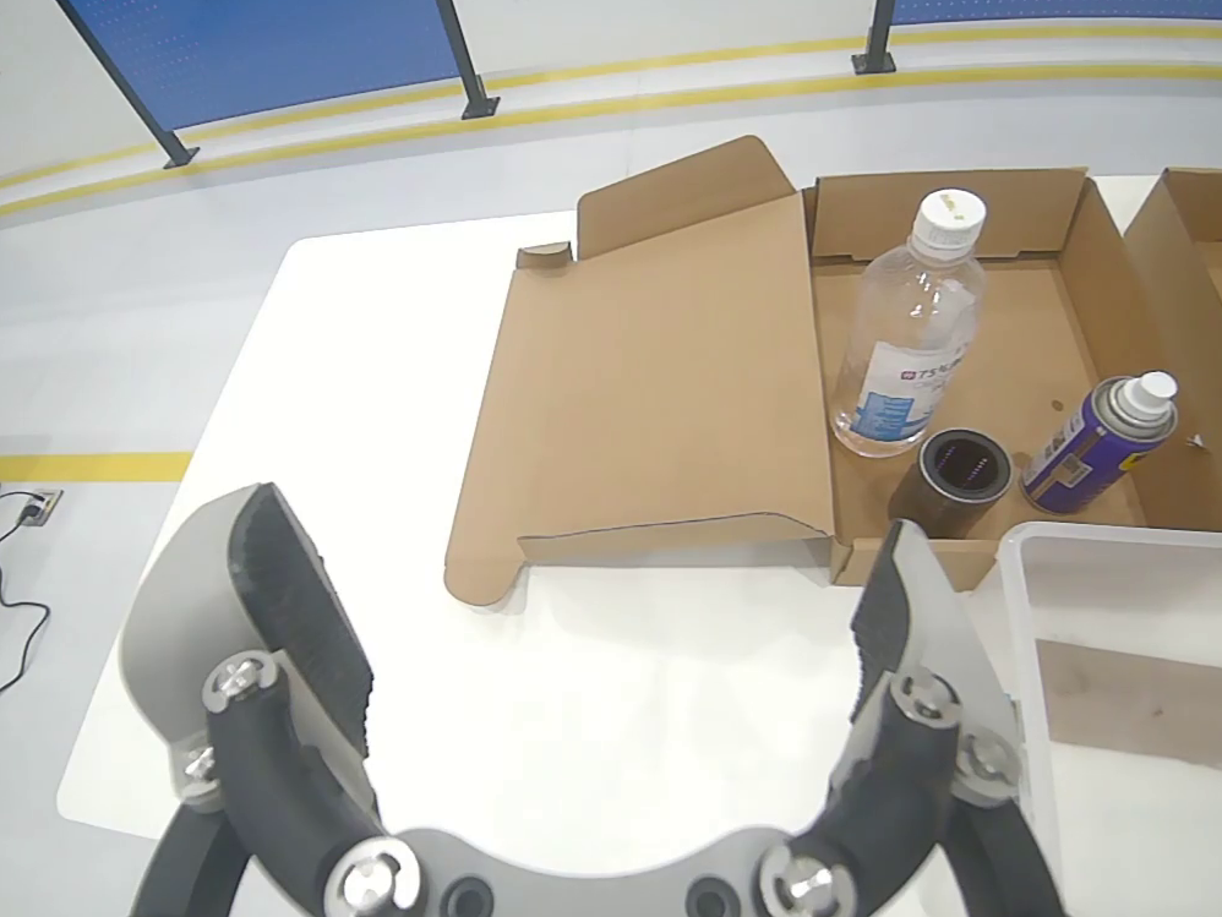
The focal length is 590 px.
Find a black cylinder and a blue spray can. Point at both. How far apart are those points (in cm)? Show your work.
Black cylinder: pixel (963, 475), depth ≈ 34.3 cm
Blue spray can: pixel (1097, 445), depth ≈ 31.4 cm
Offset in the image plane ≈ 6.3 cm
Depth offset = 34.3 - 31.4 = 2.9 cm
Distance = √(offset in the image plane² + depth offset²) = √(6.3² + 2.9²) = 6.9 cm
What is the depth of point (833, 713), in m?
0.349
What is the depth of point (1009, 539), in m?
0.284
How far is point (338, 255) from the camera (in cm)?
64.0
